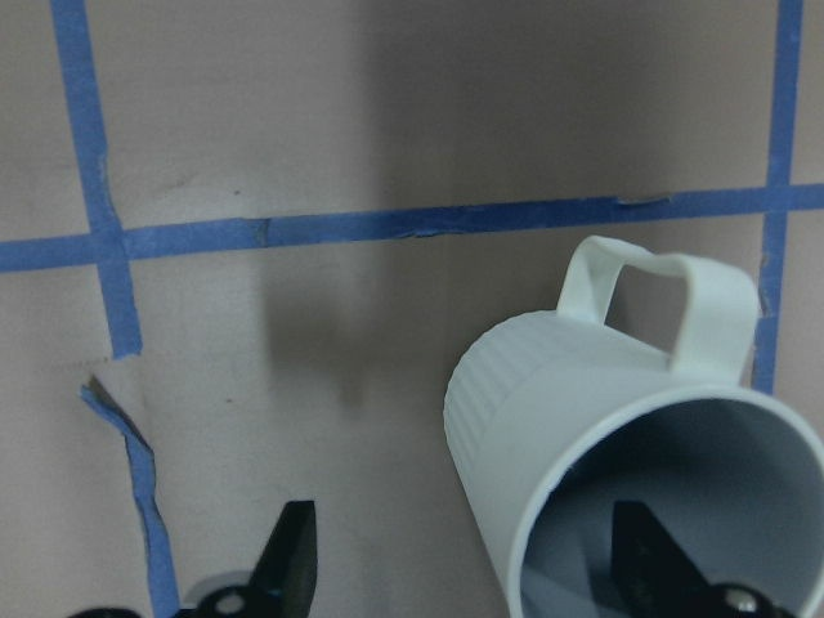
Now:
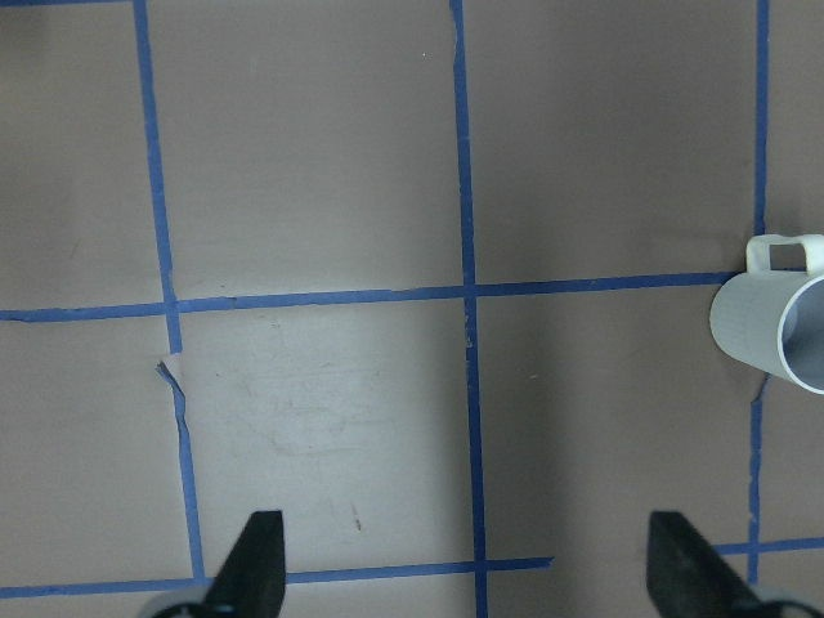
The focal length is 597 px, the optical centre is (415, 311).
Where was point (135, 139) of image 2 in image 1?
out of view
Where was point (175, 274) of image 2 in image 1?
[116, 164]
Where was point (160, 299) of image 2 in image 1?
[80, 227]
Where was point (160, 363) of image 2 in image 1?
[90, 381]
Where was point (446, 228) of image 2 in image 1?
[743, 58]
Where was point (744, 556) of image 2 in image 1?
out of view
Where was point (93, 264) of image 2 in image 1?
out of view
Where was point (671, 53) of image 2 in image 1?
out of view
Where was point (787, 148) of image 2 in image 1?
out of view
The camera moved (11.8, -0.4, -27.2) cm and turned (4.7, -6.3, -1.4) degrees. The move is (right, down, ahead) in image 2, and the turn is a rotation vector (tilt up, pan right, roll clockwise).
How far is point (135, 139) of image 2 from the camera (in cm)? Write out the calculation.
Match in image 1: out of view, so can't triangulate
Depth ~ 46.1 cm
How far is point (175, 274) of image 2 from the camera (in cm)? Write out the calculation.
Match in image 1: (116, 164)
Lens distortion: small
With the camera's turn undone = (116, 164) rotated by (-4.7, 6.3, 1.4) degrees = (201, 215)
Parallax in y = 215 - 274 = -59 px
Pixels from centre = 215 - 311 = -96 px
Depth = (focal length * move down - pixels from centre * move ahead) / parallax = (597 * (-0.4) - (-96) * (-27.2)) / (-59) = (-238.8 - 2611.2) / (-59) = -2850 / (-59) = 48.3 cm
